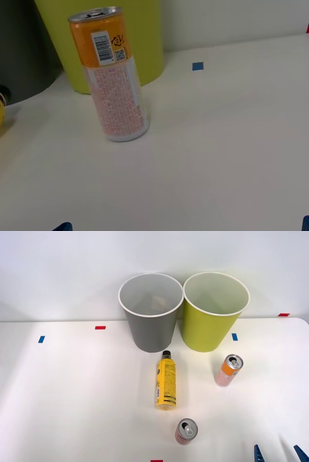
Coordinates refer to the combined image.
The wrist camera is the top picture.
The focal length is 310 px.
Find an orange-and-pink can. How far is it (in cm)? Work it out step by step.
Pixel: (109, 74)
Endpoints: (87, 81), (136, 67)
Size in the image = √((136 - 87)² + (81 - 67)²) = 51 px
Real size ≈ 5.0 cm
Distance = focal length × real size / size in the image = 310 × 5.0 / 51 = 30.4 cm
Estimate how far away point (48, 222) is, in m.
0.252
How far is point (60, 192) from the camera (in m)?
0.282
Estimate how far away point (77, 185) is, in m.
0.288
